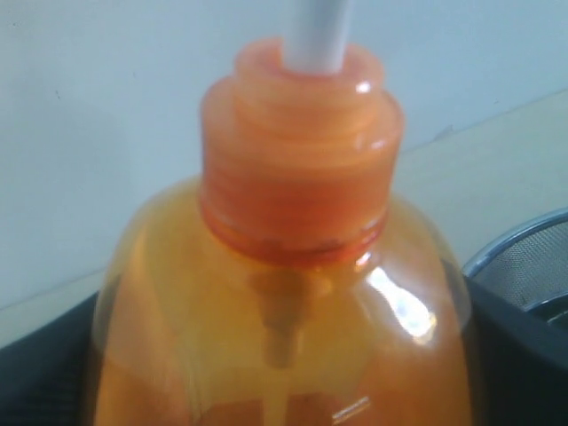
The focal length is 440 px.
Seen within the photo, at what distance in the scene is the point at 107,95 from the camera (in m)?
0.350

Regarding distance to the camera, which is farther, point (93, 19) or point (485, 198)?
point (485, 198)

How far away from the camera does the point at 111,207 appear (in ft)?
1.345

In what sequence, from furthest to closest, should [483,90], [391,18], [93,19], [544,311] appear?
1. [483,90]
2. [391,18]
3. [93,19]
4. [544,311]

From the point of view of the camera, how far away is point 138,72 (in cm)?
34.5

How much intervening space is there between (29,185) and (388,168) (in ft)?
1.074

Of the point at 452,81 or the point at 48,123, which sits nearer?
the point at 48,123

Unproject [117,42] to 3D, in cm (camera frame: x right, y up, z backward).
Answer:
(-12.3, 11.3, -32.9)

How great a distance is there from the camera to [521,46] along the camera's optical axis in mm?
417

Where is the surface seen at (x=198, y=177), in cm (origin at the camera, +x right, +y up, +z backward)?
(-7.9, 1.5, -41.1)

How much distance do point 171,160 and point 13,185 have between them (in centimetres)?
13.2

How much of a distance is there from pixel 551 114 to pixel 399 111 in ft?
0.517

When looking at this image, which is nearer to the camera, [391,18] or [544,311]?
[544,311]

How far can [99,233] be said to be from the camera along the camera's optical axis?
42.4cm

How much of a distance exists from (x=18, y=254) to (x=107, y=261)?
79mm

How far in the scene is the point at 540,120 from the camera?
0.441 meters

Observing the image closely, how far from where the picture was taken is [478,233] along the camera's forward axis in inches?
13.68

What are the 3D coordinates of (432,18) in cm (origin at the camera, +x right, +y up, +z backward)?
(13.0, 15.1, -38.0)

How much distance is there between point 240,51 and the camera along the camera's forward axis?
355 mm

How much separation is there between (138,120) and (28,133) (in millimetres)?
85

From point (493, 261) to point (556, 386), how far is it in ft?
0.562

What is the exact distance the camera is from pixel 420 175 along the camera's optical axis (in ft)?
1.390

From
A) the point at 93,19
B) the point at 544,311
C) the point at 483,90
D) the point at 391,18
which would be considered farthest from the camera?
the point at 483,90
